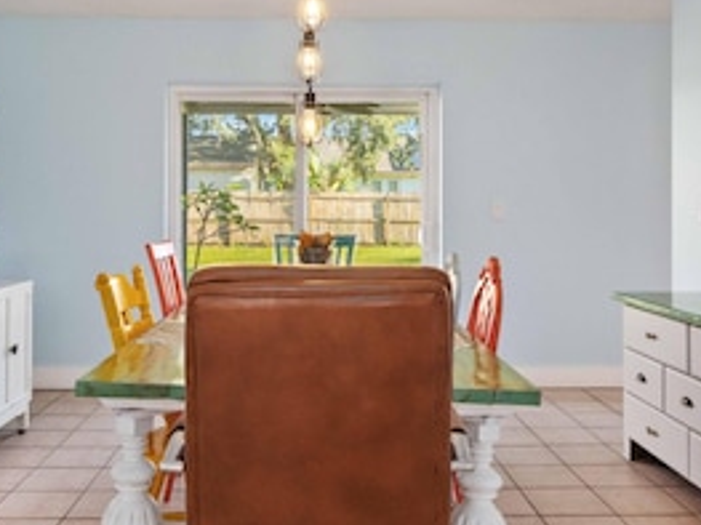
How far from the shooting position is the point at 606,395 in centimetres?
505

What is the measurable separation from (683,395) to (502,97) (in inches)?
101

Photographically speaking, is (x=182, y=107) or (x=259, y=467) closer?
(x=259, y=467)

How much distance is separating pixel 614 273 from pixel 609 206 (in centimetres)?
46

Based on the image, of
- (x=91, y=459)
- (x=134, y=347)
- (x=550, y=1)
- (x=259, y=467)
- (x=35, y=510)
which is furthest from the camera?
(x=550, y=1)

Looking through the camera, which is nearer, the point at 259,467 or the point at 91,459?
the point at 259,467

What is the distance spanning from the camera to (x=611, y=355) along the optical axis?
17.4ft

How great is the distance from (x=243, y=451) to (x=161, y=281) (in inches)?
81.1

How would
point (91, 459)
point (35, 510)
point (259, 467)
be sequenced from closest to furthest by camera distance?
1. point (259, 467)
2. point (35, 510)
3. point (91, 459)

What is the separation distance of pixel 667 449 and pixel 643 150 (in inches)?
99.4

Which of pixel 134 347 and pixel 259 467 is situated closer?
pixel 259 467

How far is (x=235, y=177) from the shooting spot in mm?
5233

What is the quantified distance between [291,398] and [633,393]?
2721 mm

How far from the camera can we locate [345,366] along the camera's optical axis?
1418 mm

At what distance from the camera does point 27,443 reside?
3898mm

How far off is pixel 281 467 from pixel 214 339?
27cm

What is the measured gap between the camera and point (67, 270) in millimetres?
4953

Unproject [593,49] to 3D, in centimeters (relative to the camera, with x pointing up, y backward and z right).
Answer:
(146, -517, 163)

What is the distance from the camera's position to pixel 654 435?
3.52 m

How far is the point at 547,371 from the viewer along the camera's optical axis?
527 cm

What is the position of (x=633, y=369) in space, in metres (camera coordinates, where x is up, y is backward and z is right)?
(-0.49, -3.69, 1.32)

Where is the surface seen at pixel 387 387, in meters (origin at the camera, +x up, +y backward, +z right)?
(-0.23, -1.43, 0.06)

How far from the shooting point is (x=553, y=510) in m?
3.19
